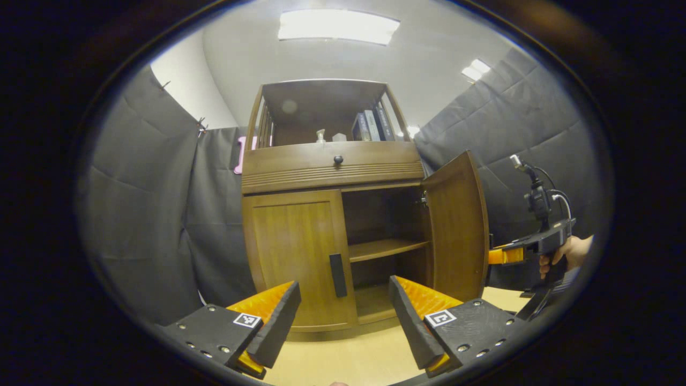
Query: Tell me how far into the scene point column 286, row 205 sits, measured from the camera.
Result: 448 mm.
Query: hey which is further back, point column 237, row 169 or point column 325, row 282
Result: Point column 237, row 169.
Query: Check which of point column 222, row 153 and point column 366, row 211 is farther from the camera.
Result: Point column 222, row 153.
Query: From where this photo was taken, how far away is point column 213, row 140?
Result: 1073 mm.
Query: the camera and point column 273, row 170 more than 300 mm apart? (Y/N)
Result: Y.
